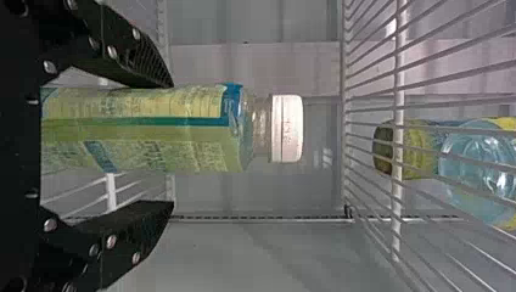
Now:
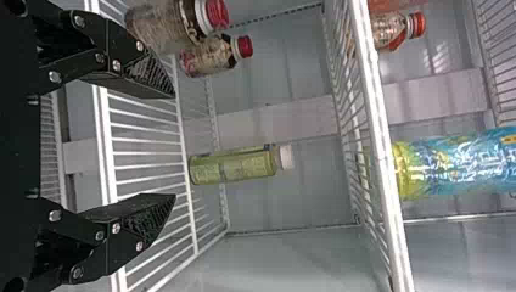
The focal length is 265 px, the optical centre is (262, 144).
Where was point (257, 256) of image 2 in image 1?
[217, 265]
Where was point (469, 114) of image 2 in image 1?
[497, 96]
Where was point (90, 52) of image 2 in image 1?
moved
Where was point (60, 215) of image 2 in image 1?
on the gripper
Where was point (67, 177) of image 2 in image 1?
out of view
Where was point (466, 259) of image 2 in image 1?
out of view
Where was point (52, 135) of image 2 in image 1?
out of view
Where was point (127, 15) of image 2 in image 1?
out of view
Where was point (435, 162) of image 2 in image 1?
out of view
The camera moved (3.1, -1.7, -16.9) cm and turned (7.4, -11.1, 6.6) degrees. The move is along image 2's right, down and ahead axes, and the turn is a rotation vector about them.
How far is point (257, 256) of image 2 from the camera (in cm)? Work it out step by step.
Same point in image 1: (217, 265)
Lens distortion: small
Without the rotation = (217, 265) rotated by (-7.4, 11.1, -6.6) degrees = (284, 310)
Parallax in y = 310 - 256 = 54 px
Pixels from centre = 310 - 144 = 166 px
Depth = (focal length × move down - pixels from centre × move ahead) / parallax = (265 × (-1.7) - 166 × (-16.9)) / 54 = (-450.5 - (-2805.4)) / 54 = 2354.9 / 54 = 43.6 cm
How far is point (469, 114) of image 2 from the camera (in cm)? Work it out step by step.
Same point in image 1: (497, 96)
Lens distortion: small
Without the rotation = (497, 96) rotated by (-7.4, 11.1, -6.6) degrees = (594, 89)
Parallax in x = 594 - 469 = 125 px
Pixels from centre = 594 - 262 = 332 px
Depth = (focal length × move right - pixels from centre × move ahead) / parallax = (265 × 3.1 - 332 × (-16.9)) / 125 = (821.5 - (-5610.8)) / 125 = 6432.3 / 125 = 51.5 cm
